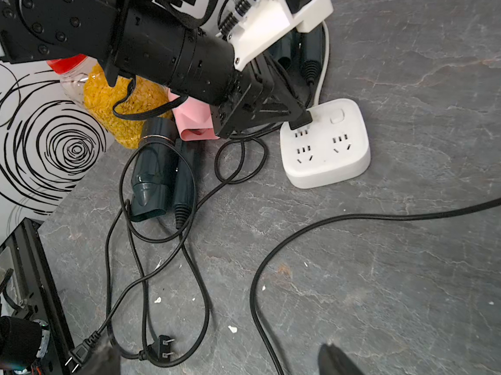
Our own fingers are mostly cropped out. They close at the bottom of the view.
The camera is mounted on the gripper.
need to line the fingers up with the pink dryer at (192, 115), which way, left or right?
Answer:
Left for the pink dryer at (192, 115).
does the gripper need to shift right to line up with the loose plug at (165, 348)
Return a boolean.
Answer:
false
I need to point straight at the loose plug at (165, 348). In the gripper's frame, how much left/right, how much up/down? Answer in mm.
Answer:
The gripper should go 67 millimetres to the left and 220 millimetres down.
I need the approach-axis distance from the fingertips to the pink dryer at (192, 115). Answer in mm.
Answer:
399 millimetres in the pointing direction.
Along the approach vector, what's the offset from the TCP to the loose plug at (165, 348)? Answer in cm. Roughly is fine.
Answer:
About 17 centimetres, forward only.
